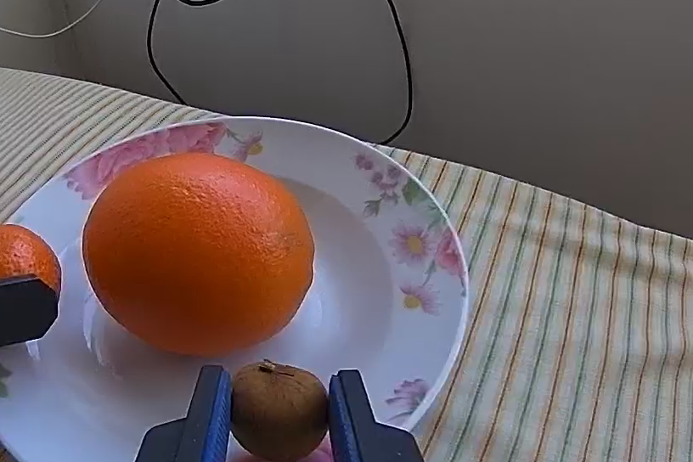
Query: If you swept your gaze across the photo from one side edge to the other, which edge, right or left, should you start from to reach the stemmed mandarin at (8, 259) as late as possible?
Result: right
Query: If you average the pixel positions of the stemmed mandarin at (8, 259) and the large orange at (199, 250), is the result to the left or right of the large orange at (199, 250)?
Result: left
